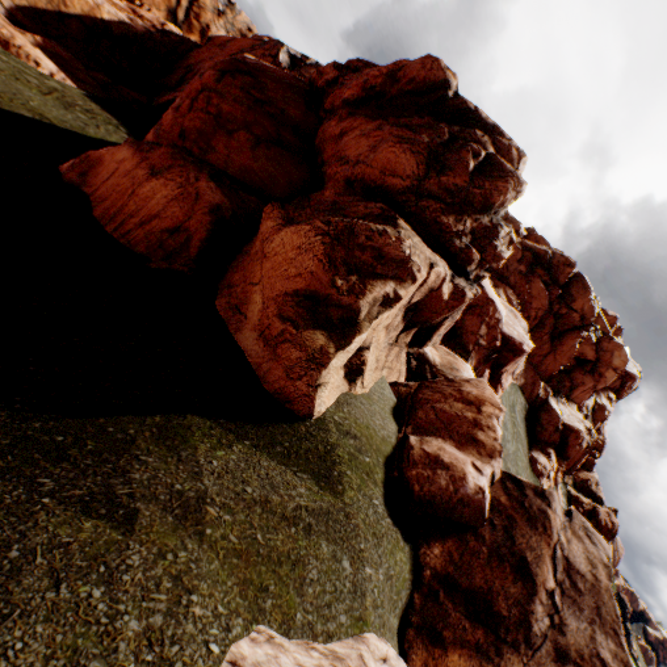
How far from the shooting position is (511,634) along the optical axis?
4651mm

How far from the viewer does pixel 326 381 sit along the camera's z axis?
5880mm

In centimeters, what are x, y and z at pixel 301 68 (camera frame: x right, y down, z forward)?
(-226, -1866, 3099)

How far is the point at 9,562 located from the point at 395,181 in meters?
8.11

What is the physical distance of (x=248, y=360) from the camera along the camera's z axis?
22.0ft

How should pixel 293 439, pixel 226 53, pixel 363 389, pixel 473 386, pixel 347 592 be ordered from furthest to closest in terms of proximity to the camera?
1. pixel 226 53
2. pixel 473 386
3. pixel 363 389
4. pixel 293 439
5. pixel 347 592

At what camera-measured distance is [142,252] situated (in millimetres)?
10509

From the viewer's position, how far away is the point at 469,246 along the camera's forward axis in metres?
9.03

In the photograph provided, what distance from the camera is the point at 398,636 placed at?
4.27 metres

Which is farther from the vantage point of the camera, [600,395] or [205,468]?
[600,395]

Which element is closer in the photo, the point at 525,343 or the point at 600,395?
the point at 525,343

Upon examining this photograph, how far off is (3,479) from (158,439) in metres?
1.33

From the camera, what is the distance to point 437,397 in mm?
8088

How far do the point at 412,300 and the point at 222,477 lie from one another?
540 cm

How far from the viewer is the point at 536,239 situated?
5534 cm

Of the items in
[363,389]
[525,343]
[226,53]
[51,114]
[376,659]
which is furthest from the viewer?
[226,53]

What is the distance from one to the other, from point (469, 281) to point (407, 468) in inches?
219

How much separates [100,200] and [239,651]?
1156cm

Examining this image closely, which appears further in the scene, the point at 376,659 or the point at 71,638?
the point at 376,659

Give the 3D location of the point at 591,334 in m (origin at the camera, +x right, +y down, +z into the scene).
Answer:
(34.50, 0.18, 56.09)

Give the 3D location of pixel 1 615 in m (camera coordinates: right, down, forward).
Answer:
(-2.03, 1.73, 2.49)

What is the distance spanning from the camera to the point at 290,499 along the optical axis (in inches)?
168

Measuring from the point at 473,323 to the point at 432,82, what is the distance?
1224 centimetres
